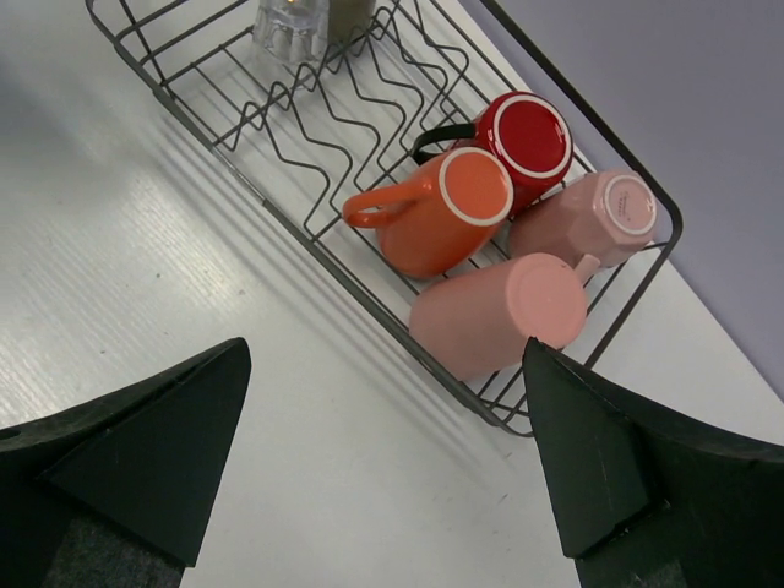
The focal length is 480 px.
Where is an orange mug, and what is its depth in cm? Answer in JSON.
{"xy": [434, 219], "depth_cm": 33.1}
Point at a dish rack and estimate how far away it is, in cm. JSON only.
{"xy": [309, 135], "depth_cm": 43.4}
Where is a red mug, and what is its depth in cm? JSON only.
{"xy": [521, 128], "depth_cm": 37.3}
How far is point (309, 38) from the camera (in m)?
0.366
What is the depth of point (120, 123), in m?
0.385
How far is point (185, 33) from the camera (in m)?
0.413
